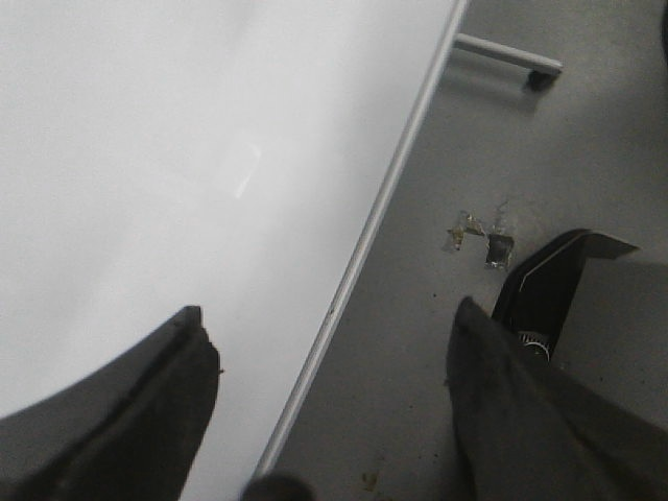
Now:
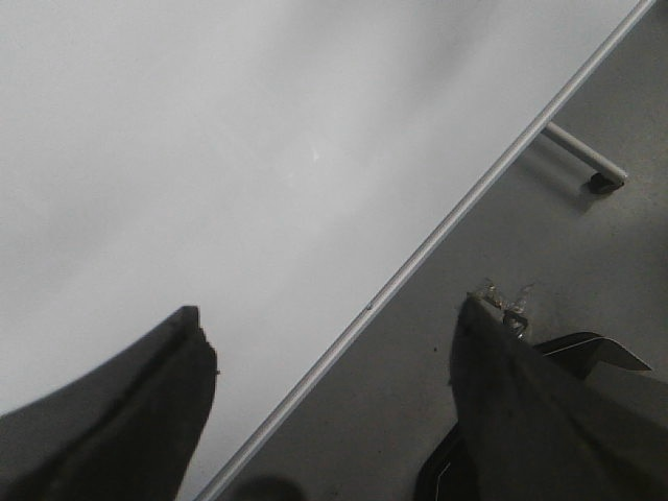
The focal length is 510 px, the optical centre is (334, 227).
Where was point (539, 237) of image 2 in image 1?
[497, 153]
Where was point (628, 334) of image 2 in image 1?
[611, 216]
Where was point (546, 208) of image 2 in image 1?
[495, 122]
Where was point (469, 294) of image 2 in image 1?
[450, 232]
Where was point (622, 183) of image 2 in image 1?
[559, 72]
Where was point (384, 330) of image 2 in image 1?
[381, 295]
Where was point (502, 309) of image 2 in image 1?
[486, 235]
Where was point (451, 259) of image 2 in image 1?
[421, 204]
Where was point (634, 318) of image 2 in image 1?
[611, 199]
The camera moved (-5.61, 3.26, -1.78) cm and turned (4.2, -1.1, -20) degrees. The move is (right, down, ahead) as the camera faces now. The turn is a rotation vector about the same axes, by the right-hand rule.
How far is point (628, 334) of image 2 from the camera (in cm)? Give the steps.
In image 1: (611, 216)
Lens distortion: small
Without the rotation = (611, 216) rotated by (-4.2, 1.1, 20) degrees = (606, 352)
Shift in x = 606 − 628 = -22 px
Pixels from centre = 606 − 334 = 272 px
Depth = (focal length × move right − pixels from centre × move ahead) / shift = (510 × (-5.61) − 272 × (-1.78)) / (-22) = (-2861.1 − (-484.16)) / (-22) = -2376.94 / (-22) = 108.0 cm
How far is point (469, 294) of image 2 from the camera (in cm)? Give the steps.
In image 1: (450, 232)
Lens distortion: small
Without the rotation = (450, 232) rotated by (-4.2, 1.1, 20) degrees = (446, 310)
Shift in x = 446 − 469 = -23 px
Pixels from centre = 446 − 334 = 112 px
Depth = (focal length × move right − pixels from centre × move ahead) / shift = (510 × (-5.61) − 112 × (-1.78)) / (-23) = (-2861.1 − (-199.36)) / (-23) = -2661.74 / (-23) = 115.7 cm
